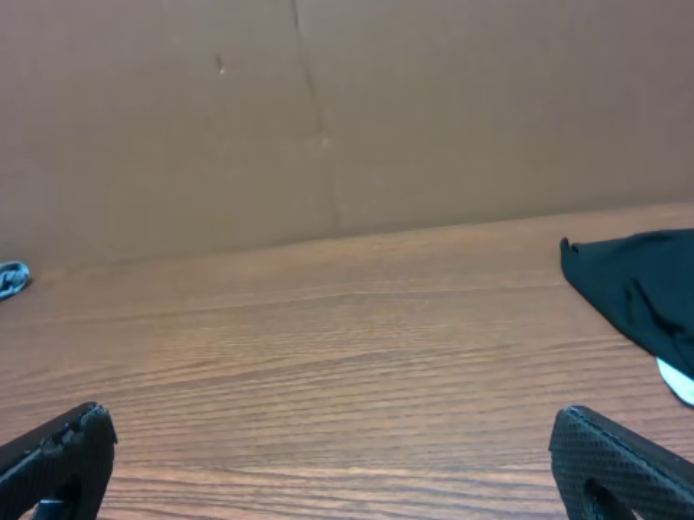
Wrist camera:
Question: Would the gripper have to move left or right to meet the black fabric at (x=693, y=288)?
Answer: Should be right.

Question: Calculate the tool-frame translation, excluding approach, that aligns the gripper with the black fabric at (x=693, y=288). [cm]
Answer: Go 29.4cm right and 10.9cm down.

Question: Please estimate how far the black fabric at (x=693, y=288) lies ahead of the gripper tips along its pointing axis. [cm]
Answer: Around 26.6cm forward.

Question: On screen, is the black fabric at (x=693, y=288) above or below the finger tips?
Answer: The black fabric at (x=693, y=288) appears above the finger tips in the photo.

